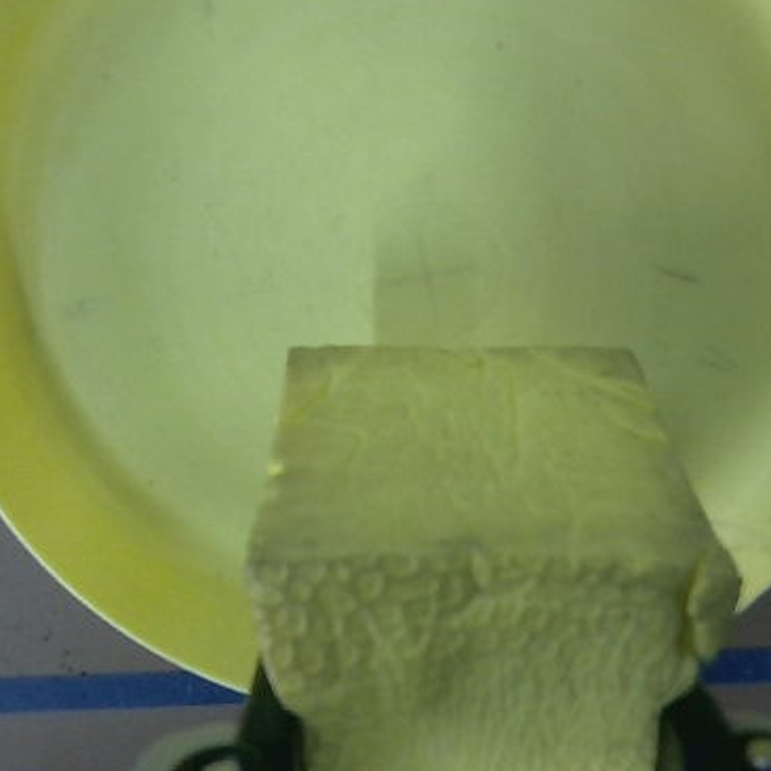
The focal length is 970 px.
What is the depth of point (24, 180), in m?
0.18
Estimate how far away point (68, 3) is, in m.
0.17
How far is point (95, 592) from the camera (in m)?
0.19
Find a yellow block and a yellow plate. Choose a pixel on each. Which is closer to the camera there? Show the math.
Yellow block: at (481, 592), depth ≈ 11.7 cm
Yellow plate: at (428, 119), depth ≈ 18.3 cm
Depths: 11.7 < 18.3
Answer: yellow block
